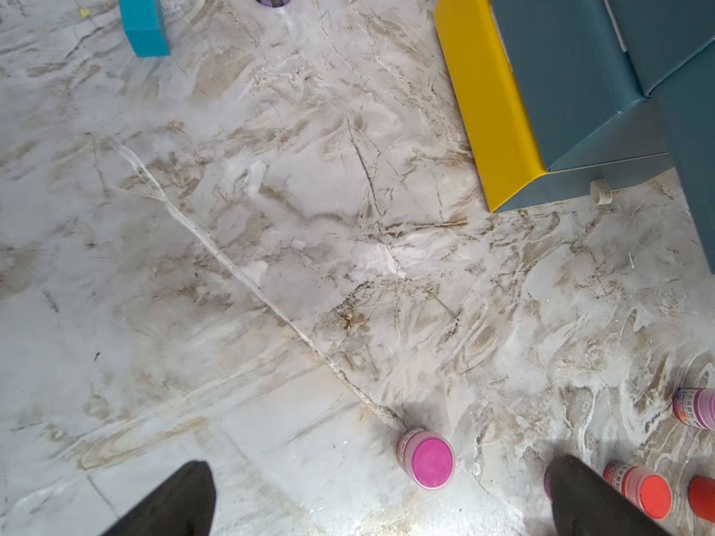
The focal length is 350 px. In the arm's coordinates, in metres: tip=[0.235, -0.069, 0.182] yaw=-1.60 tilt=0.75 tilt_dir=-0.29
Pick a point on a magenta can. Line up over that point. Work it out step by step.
Magenta can: at (426, 458)
Going straight down, the gripper lands at: (325, 411)
Error right in the picture ≈ 0.066 m
Error up in the picture ≈ -0.027 m
Picture right, in the arm's axes = (cos(yaw), sin(yaw)) = (cos(-1.60), sin(-1.60)) = (-0.029, -1.000)
Picture up, in the arm's axes = (-sin(yaw), cos(yaw)) = (1.000, -0.029)
Move = error right × picture right + error up × picture up = 0.066 × (-0.029, -1.000) + (-0.027) × (1.000, -0.029) = (-0.029, -0.065) m
Target = tip + move = (0.235, -0.069) + (-0.029, -0.065) = (0.206, -0.134) m
Length of the move = √((-0.029)² + (-0.065)²) = 0.071 m
Already lined up (within 0.02 m)? 0.071 ≥ 0.02, so no
